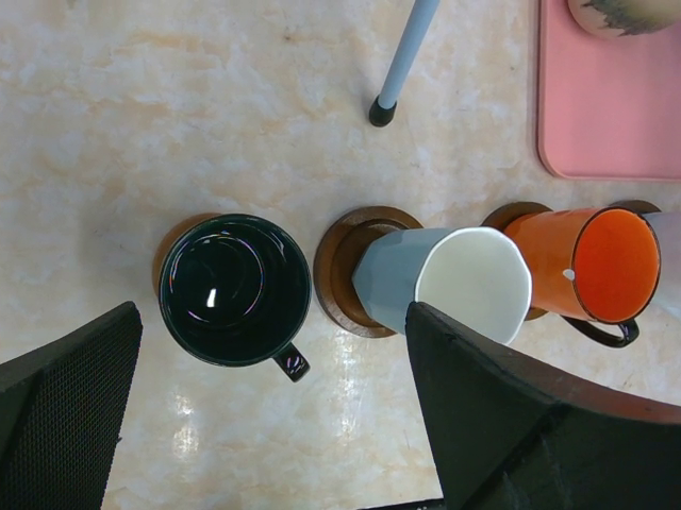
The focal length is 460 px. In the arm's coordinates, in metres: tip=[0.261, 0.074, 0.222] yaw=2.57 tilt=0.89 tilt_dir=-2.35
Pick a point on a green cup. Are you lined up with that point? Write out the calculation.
Green cup: at (232, 275)
Spot straight below the gripper: (206, 281)
Gap right in the picture ≈ 0.019 m
Gap up in the picture ≈ 0.004 m
Picture right, in the arm's axes = (cos(yaw), sin(yaw)) = (cos(2.57), sin(2.57)) = (-0.841, 0.541)
Picture up, in the arm's axes = (-sin(yaw), cos(yaw)) = (-0.541, -0.841)
Move = gap right × picture right + gap up × picture up = 0.019 × (-0.841, 0.541) + 0.004 × (-0.541, -0.841) = (-0.018, 0.007) m
Goal = tip + move = (0.261, 0.074) + (-0.018, 0.007) = (0.243, 0.081) m
Length of the move = √((-0.018)² + 0.007²) = 0.019 m
Lined up (within 0.02 m)? 0.019 < 0.02, so yes
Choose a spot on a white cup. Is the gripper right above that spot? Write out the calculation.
White cup: at (458, 270)
Spot straight below the gripper: (206, 281)
Gap right in the picture ≈ 0.157 m
Gap up in the picture ≈ 0.009 m
Picture right, in the arm's axes = (cos(yaw), sin(yaw)) = (cos(2.57), sin(2.57)) = (-0.841, 0.541)
Picture up, in the arm's axes = (-sin(yaw), cos(yaw)) = (-0.541, -0.841)
Move = gap right × picture right + gap up × picture up = 0.157 × (-0.841, 0.541) + 0.009 × (-0.541, -0.841) = (-0.137, 0.077) m
Goal = tip + move = (0.261, 0.074) + (-0.137, 0.077) = (0.124, 0.151) m
Length of the move = √((-0.137)² + 0.077²) = 0.157 m
Lined up (within 0.02 m)? 0.157 ≥ 0.02, so no
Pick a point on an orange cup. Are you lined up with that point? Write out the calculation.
Orange cup: at (611, 244)
Spot straight below the gripper: (206, 281)
Gap right in the picture ≈ 0.317 m
Gap up in the picture ≈ 0.028 m
Picture right, in the arm's axes = (cos(yaw), sin(yaw)) = (cos(2.57), sin(2.57)) = (-0.841, 0.541)
Picture up, in the arm's axes = (-sin(yaw), cos(yaw)) = (-0.541, -0.841)
Move = gap right × picture right + gap up × picture up = 0.317 × (-0.841, 0.541) + 0.028 × (-0.541, -0.841) = (-0.282, 0.148) m
Goal = tip + move = (0.261, 0.074) + (-0.282, 0.148) = (-0.021, 0.222) m
Length of the move = √((-0.282)² + 0.148²) = 0.318 m
Lined up (within 0.02 m)? 0.318 ≥ 0.02, so no
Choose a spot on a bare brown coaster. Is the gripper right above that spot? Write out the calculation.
Bare brown coaster: at (363, 225)
Spot straight below the gripper: (206, 281)
Gap right in the picture ≈ 0.127 m
Gap up in the picture ≈ 0.043 m
Picture right, in the arm's axes = (cos(yaw), sin(yaw)) = (cos(2.57), sin(2.57)) = (-0.841, 0.541)
Picture up, in the arm's axes = (-sin(yaw), cos(yaw)) = (-0.541, -0.841)
Move = gap right × picture right + gap up × picture up = 0.127 × (-0.841, 0.541) + 0.043 × (-0.541, -0.841) = (-0.130, 0.033) m
Goal = tip + move = (0.261, 0.074) + (-0.130, 0.033) = (0.131, 0.107) m
Length of the move = √((-0.130)² + 0.033²) = 0.134 m
Lined up (within 0.02 m)? 0.134 ≥ 0.02, so no
